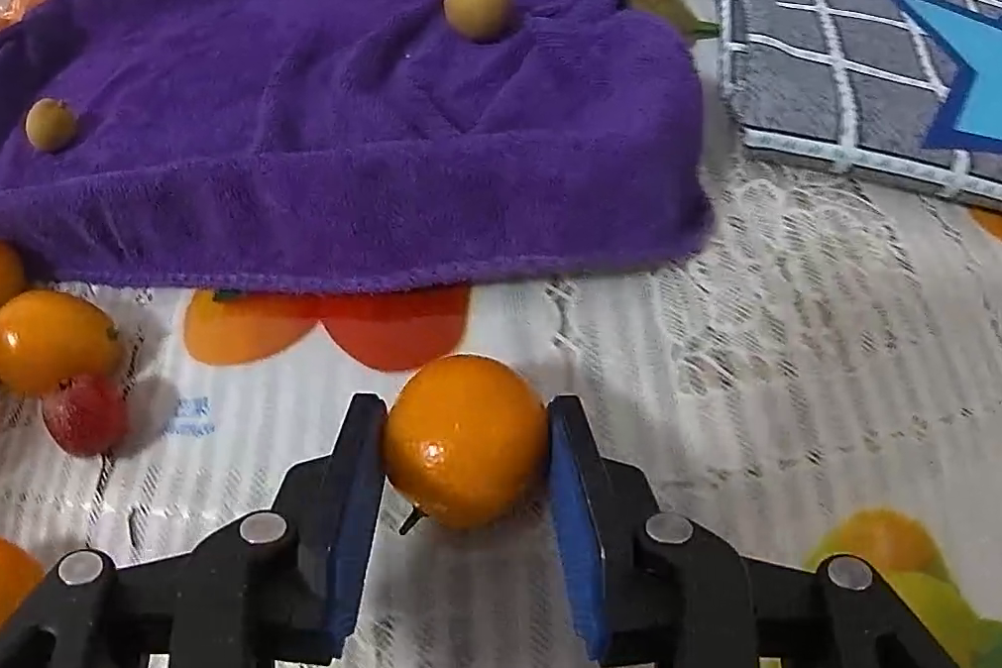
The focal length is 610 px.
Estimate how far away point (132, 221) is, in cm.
16.0
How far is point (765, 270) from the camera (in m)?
0.15
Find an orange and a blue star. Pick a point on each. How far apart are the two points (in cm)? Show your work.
Orange: pixel (464, 442), depth ≈ 10.4 cm
Blue star: pixel (949, 11), depth ≈ 18.3 cm
Gap across the image ≈ 24.9 cm
Depth gap = 18.3 − 10.4 = 7.9 cm
Total distance = √(gap across the image² + depth gap²) = √(24.9² + 7.9²) = 26.1 cm
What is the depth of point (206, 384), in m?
0.15
